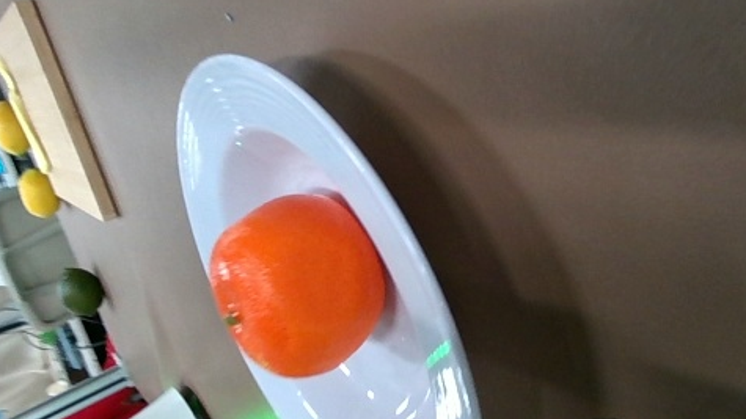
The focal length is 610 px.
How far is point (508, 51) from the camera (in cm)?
16.7
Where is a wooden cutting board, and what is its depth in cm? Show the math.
Position in the image: (18, 38)
Edges: (6, 9), (90, 214)
Size in the image = √((90 − 6)² + (214 − 9)²) = 222 px
Actual size ≈ 23.7 cm
Depth = focal length × actual size / size in the image = 610 × 23.7 / 222 = 65.1 cm
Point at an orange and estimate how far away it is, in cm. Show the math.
Position in the image: (297, 273)
Edges: (256, 208), (342, 360)
Size in the image = √((342 − 256)² + (360 − 208)²) = 175 px
Actual size ≈ 6.7 cm
Depth = focal length × actual size / size in the image = 610 × 6.7 / 175 = 23.4 cm
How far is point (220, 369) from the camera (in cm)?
56.3
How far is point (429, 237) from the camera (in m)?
0.23
